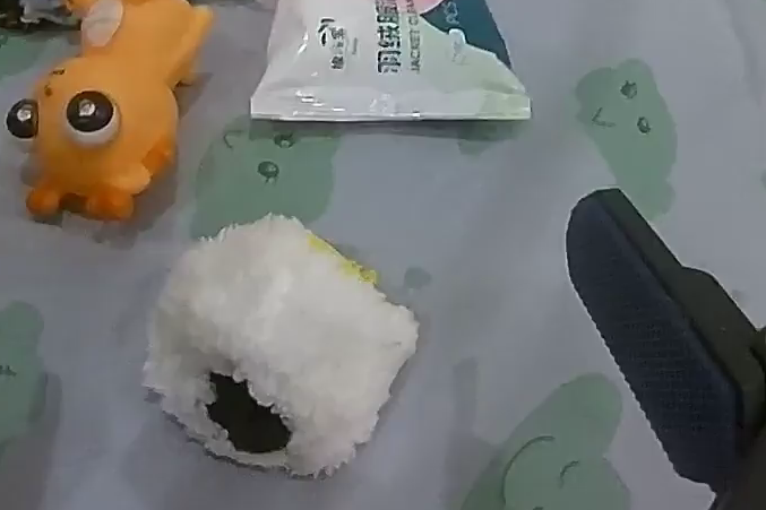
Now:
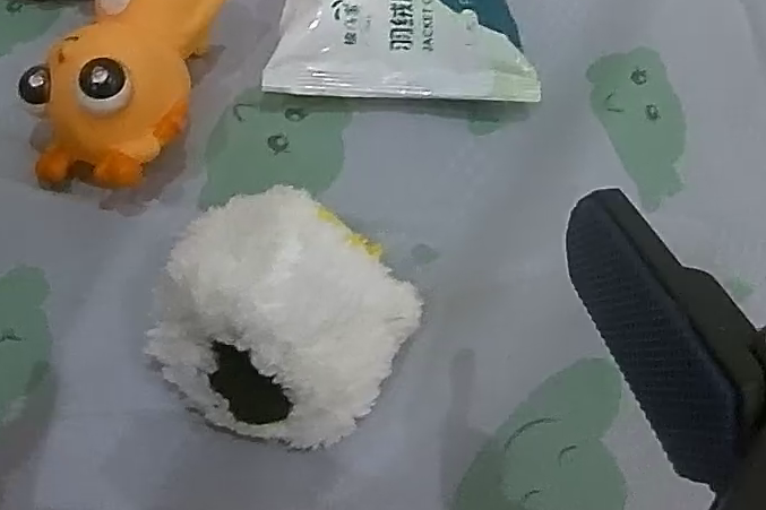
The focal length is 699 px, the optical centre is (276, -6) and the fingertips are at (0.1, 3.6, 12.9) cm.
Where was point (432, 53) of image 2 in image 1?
[420, 74]
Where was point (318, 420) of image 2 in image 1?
[318, 447]
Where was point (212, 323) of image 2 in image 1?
[207, 355]
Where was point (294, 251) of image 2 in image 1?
[287, 281]
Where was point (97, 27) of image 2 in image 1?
[83, 60]
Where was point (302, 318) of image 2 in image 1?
[298, 348]
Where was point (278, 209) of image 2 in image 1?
[270, 239]
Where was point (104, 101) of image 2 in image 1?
[93, 134]
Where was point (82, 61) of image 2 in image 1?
[69, 94]
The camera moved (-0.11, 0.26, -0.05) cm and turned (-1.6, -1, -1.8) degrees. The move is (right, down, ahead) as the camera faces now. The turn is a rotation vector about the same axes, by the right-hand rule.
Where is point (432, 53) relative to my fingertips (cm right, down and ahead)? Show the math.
In image 1: (420, 74)
Lens distortion: small
Without the rotation = (420, 74) rotated by (1.6, 1, 1.8) degrees = (430, 59)
Parallax in y = 59 - 53 = 6 px, too small to triangulate
Depth ≈ 23.7 cm
Right of the camera = (x - centre x) · depth / focal length = (432 - 276) · 23.7 / 699 = 5.3 cm
Down from the camera = (y - centre y) · depth / focal length = (53 - (-6)) · 23.7 / 699 = 2.0 cm
Offset = (right, down, depth) - fingertips = (5.3, 2.0, 23.7) - (0.1, 3.6, 12.9) = (5.2, -1.6, 10.8) cm
Between the fingers? no
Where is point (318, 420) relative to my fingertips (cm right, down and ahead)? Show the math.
In image 1: (318, 447)
Lens distortion: too large to triangulate
Depth ≈ 14.9 cm
Right of the camera ≈ 1.0 cm
Down from the camera ≈ 10.5 cm
Offset = (right, down, depth) - fingertips = (1.0, 10.5, 14.9) - (0.1, 3.6, 12.9) = (0.9, 6.9, 2.0) cm
Between the fingers? no
